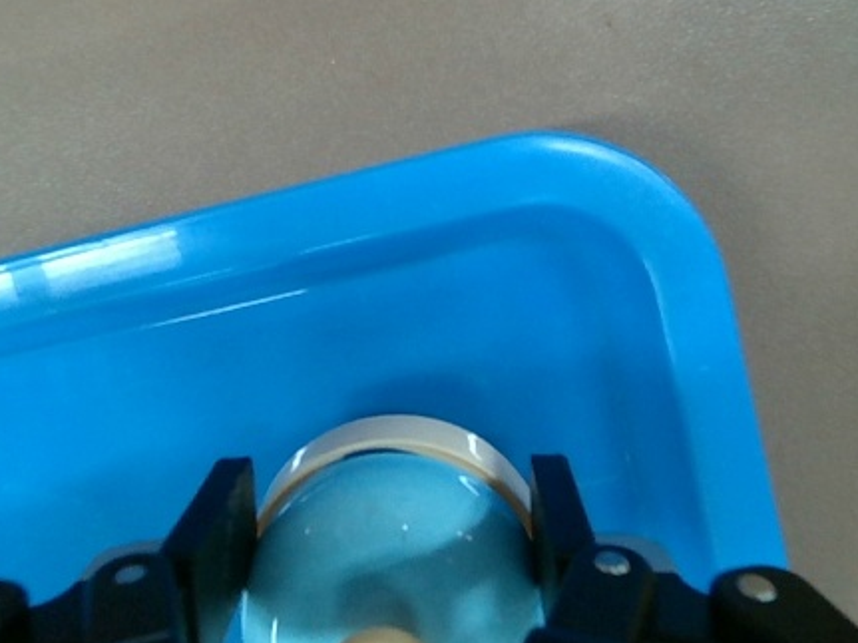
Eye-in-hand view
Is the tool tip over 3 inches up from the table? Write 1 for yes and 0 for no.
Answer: 0
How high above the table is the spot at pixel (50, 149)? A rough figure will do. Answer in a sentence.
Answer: Its height is 0 inches.
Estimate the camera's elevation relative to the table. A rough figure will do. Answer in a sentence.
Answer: The camera is at 7 inches.
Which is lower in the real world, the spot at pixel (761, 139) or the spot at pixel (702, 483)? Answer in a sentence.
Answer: It's the spot at pixel (761, 139).
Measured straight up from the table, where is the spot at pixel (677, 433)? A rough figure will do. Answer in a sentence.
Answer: It's 1 inch up.
